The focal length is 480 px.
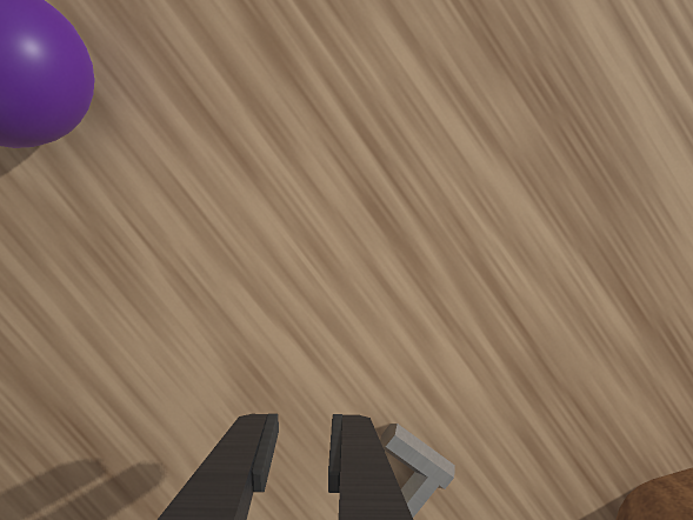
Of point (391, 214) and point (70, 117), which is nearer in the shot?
point (70, 117)

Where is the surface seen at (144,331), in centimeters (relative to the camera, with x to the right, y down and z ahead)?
(-5.4, 1.9, 12.9)

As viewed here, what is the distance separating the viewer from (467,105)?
12.9 centimetres

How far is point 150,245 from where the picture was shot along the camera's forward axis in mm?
127

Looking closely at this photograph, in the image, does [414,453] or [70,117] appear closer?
[70,117]

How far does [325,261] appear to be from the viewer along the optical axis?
131mm

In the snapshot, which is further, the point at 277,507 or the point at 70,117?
the point at 277,507

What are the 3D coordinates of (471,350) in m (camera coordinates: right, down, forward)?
(0.036, 0.026, 0.137)

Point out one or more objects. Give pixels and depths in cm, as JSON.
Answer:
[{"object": "hex key", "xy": [419, 460], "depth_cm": 13.1}, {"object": "ball", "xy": [28, 68], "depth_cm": 9.3}]

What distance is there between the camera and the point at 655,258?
0.452ft

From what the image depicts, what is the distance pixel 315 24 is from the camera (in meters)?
0.12

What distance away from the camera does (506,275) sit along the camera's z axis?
0.443ft

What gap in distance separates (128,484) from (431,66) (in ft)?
0.46

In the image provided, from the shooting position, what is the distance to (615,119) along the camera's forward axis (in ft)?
0.43

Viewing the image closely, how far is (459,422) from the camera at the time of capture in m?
0.14

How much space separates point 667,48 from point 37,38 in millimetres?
153

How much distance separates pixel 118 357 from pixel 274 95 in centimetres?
8.0

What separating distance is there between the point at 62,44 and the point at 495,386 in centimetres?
13.4
